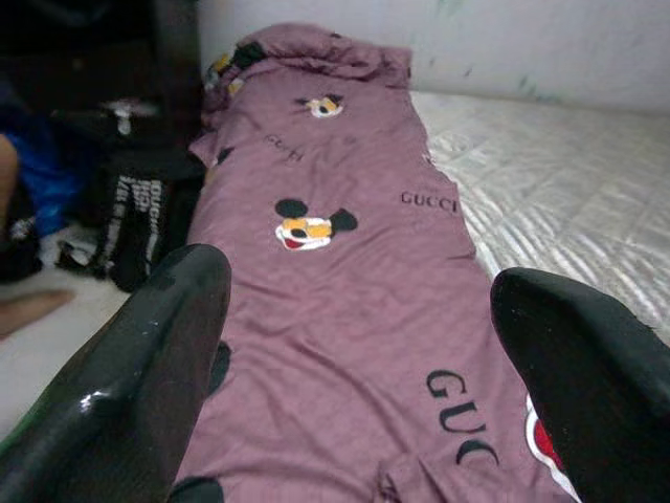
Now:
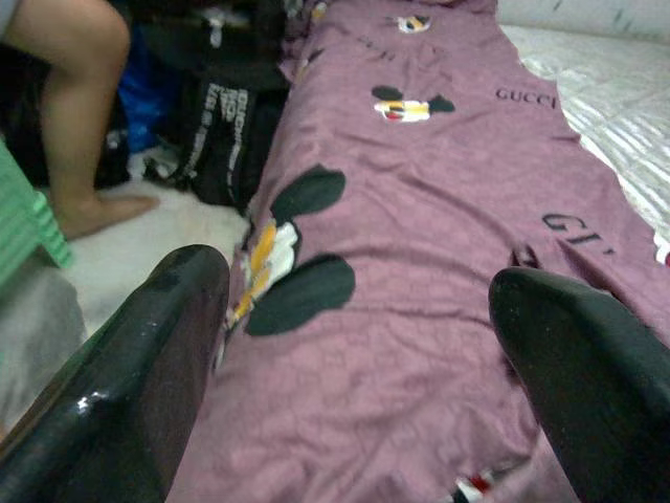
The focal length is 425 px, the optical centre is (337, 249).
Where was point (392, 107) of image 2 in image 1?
[293, 230]
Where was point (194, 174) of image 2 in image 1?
[110, 264]
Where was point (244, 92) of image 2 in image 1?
[157, 183]
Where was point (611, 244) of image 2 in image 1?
[485, 417]
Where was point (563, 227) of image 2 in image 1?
[444, 393]
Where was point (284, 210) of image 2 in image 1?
hidden
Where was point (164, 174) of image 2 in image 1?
[81, 260]
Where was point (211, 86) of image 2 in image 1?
[121, 179]
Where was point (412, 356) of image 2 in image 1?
out of view
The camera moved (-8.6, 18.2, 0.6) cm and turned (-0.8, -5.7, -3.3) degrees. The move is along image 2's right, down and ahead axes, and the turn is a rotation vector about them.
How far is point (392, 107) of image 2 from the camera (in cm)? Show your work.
Same point in image 1: (293, 230)
Lens distortion: small
With the camera's turn undone = (293, 230) rotated by (0.8, 5.7, 3.3) degrees = (337, 223)
Parallax in y = 223 - 107 = 116 px
Pixels from centre = 223 - 249 = -26 px
Depth = (focal length × move down - pixels from centre × move ahead) / parallax = (425 × 18.2 - (-26) × 0.6) / 116 = (7735 - (-15.6)) / 116 = 7750.6 / 116 = 66.8 cm
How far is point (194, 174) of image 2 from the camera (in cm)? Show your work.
Same point in image 1: (110, 264)
Lens distortion: small
With the camera's turn undone = (110, 264) rotated by (0.8, 5.7, 3.3) degrees = (161, 246)
Parallax in y = 246 - 174 = 72 px
Pixels from centre = 246 - 249 = -3 px
Depth = (focal length × move down - pixels from centre × move ahead) / parallax = (425 × 18.2 - (-3) × 0.6) / 72 = (7735 - (-1.8)) / 72 = 7736.8 / 72 = 107.5 cm
